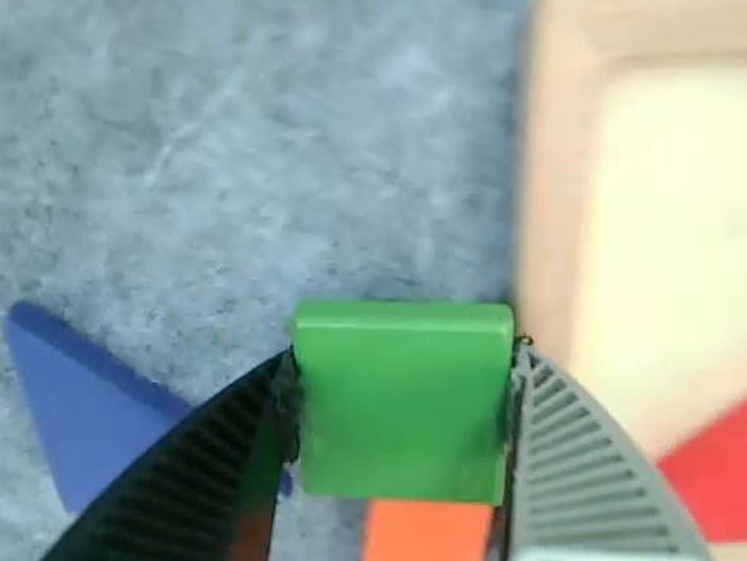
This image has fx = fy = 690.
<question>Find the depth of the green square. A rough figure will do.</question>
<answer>The green square is at a depth of 119 mm.</answer>
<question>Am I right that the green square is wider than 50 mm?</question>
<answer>no</answer>
